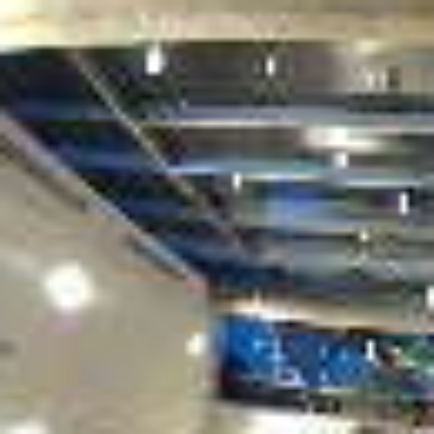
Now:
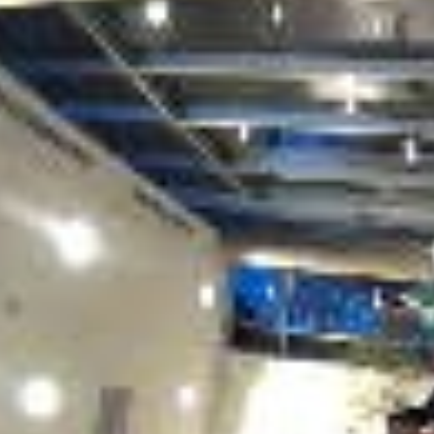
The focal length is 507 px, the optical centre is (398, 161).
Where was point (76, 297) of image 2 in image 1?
[68, 342]
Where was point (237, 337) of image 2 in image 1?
[227, 389]
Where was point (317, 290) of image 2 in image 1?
[309, 343]
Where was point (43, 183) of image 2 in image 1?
[39, 228]
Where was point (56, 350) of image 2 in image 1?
[47, 395]
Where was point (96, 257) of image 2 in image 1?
[89, 303]
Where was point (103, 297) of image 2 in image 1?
[94, 343]
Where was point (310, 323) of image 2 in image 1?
[302, 377]
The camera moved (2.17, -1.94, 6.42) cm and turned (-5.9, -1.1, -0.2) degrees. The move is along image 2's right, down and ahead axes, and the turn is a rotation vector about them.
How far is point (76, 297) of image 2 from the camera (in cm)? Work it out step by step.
In image 1: (68, 342)
Lens distortion: too large to triangulate
Depth ~ 408.1 cm
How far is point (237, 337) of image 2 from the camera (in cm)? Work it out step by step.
In image 1: (227, 389)
Lens distortion: too large to triangulate
Depth ~ 688.1 cm
